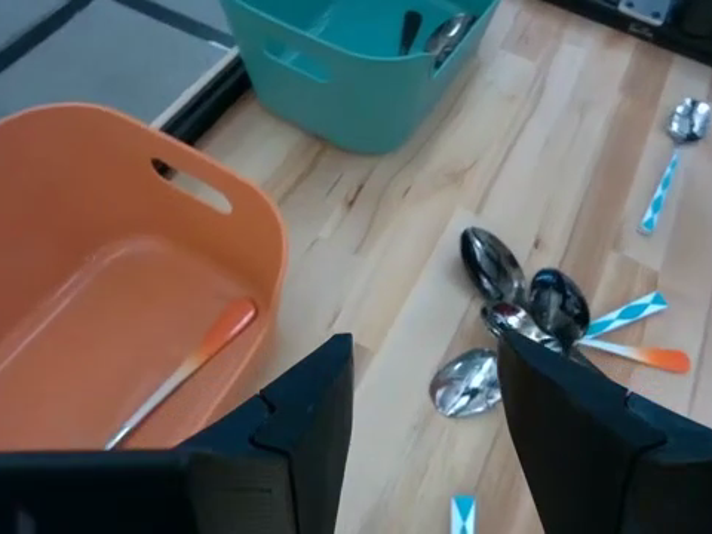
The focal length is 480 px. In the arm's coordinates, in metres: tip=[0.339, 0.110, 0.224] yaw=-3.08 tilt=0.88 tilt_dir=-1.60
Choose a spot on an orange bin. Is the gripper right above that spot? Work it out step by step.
Orange bin: at (67, 267)
Going straight down, the gripper lands at: (364, 478)
Error right in the picture ≈ -0.211 m
Error up in the picture ≈ 0.130 m
Picture right, in the arm's axes = (cos(yaw), sin(yaw)) = (cos(-3.08), sin(-3.08)) = (-0.998, -0.062)
Picture up, in the arm's axes = (-sin(yaw), cos(yaw)) = (0.062, -0.998)
Move = error right × picture right + error up × picture up = -0.211 × (-0.998, -0.062) + 0.130 × (0.062, -0.998) = (0.219, -0.117) m
Target = tip + move = (0.339, 0.110) + (0.219, -0.117) = (0.558, -0.007) m
Distance to move = √(0.219² + (-0.117)²) = 0.248 m
Lined up (within 0.02 m)? 0.248 ≥ 0.02, so no
